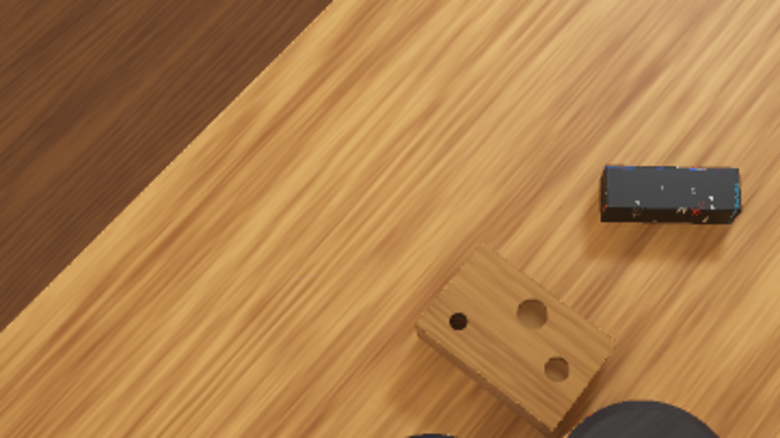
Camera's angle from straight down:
19°
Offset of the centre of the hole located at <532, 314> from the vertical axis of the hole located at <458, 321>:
0.036m
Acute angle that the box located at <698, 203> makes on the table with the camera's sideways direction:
3°
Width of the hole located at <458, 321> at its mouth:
0.009m
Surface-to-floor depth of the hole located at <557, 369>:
0.006m
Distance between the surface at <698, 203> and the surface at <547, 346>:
0.110m
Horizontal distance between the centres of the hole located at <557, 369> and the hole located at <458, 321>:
0.053m
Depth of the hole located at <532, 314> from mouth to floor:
0.006m
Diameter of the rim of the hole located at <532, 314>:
0.015m
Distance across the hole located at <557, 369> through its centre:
0.012m
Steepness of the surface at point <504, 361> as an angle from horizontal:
0°
